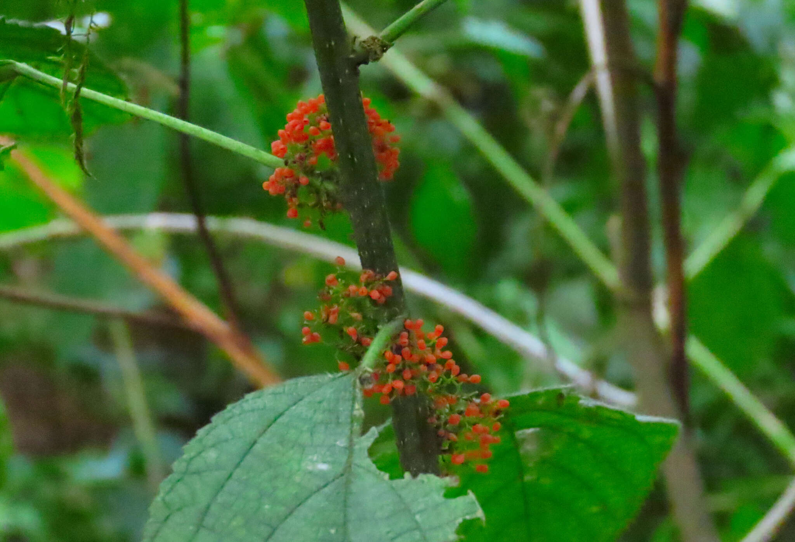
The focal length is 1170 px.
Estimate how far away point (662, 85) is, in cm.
49.9
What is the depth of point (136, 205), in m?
0.567
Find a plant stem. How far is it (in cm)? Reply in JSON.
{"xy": [498, 158], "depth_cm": 60.1}
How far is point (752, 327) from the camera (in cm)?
60.9
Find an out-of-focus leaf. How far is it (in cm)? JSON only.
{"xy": [444, 220], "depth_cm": 67.9}
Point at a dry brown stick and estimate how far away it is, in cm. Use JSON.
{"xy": [154, 277], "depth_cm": 55.8}
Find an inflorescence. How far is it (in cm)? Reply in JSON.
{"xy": [407, 365], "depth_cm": 32.7}
